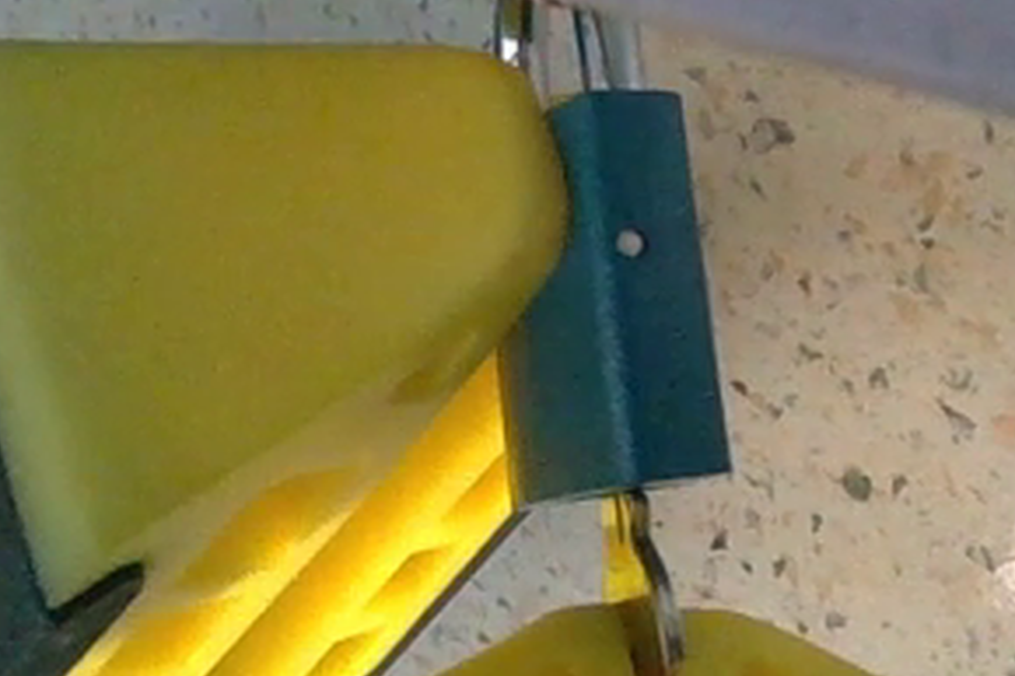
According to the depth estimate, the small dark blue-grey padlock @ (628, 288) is 8.8 cm from the camera.
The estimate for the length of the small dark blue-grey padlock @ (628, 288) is 2.6 cm.
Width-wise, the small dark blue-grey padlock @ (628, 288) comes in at 1.1 cm.
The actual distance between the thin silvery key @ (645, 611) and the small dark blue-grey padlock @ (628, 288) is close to 2.1 cm.
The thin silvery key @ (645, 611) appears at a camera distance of 8.7 cm.
